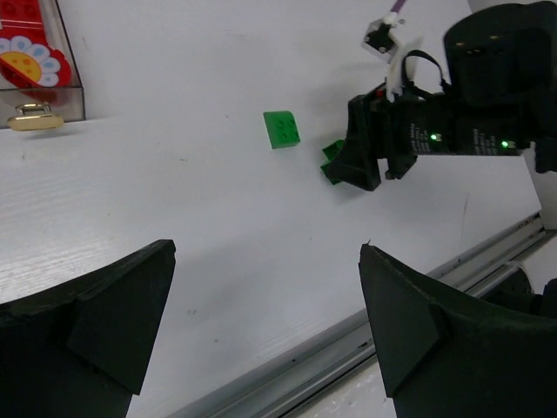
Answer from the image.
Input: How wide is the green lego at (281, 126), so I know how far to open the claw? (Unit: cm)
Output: 3.4 centimeters.
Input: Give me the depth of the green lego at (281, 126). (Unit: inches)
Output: 16.3 inches.
